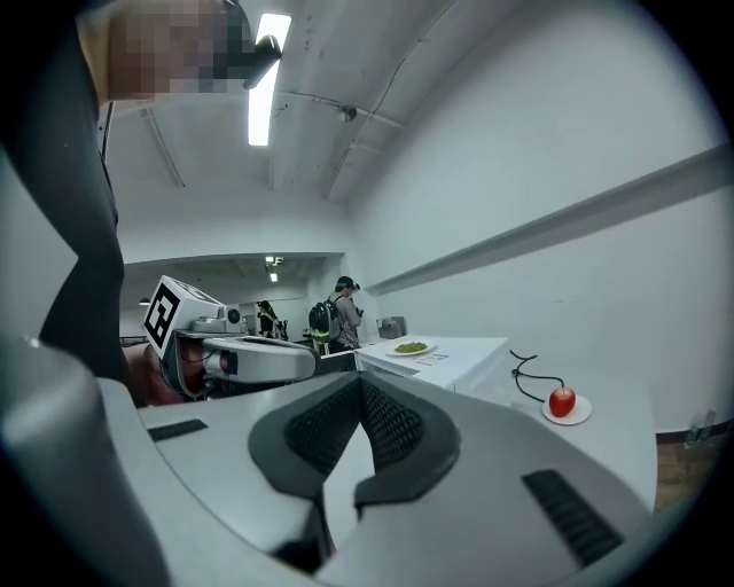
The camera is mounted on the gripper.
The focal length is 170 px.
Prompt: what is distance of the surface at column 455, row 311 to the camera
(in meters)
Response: around 1.43 m

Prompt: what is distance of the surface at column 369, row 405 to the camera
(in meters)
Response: around 0.09 m

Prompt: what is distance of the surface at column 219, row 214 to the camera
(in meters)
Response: around 1.95 m

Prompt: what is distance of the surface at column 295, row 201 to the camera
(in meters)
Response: around 2.52 m

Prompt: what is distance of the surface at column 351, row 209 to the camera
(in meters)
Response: around 2.81 m

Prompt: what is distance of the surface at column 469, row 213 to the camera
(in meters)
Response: around 1.09 m

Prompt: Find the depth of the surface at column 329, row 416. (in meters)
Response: around 0.07 m

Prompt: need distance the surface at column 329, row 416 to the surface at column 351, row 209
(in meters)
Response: around 3.12 m

